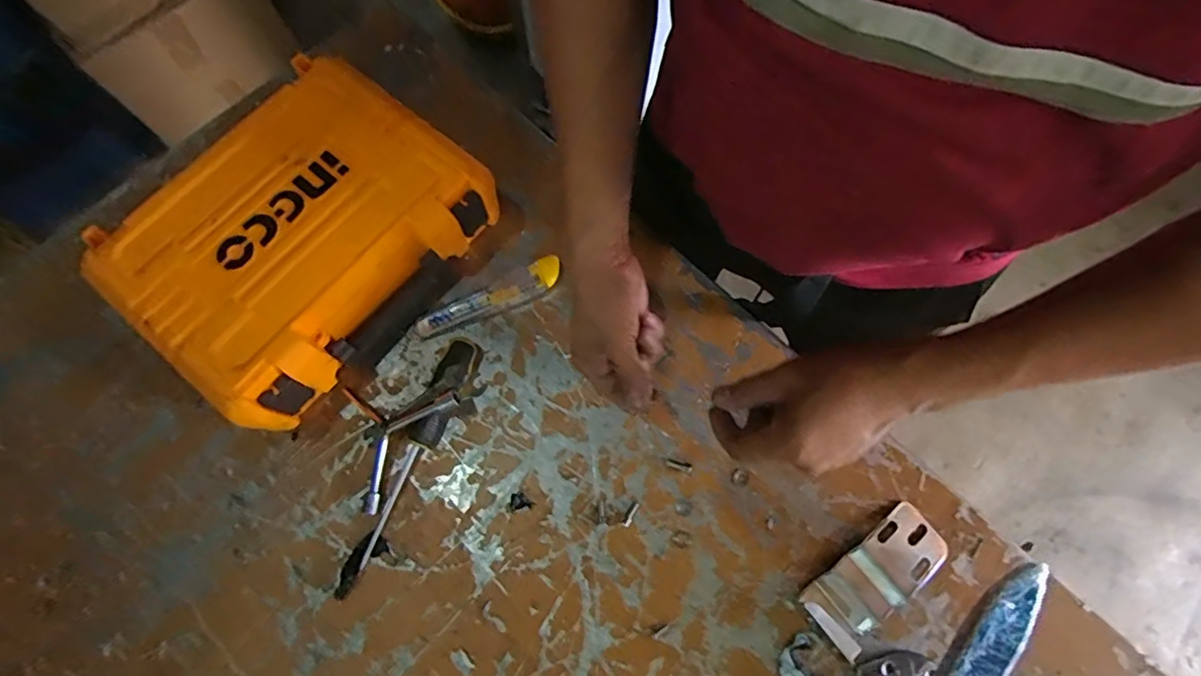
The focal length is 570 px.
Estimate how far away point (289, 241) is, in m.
0.505
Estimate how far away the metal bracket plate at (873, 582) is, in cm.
49.1
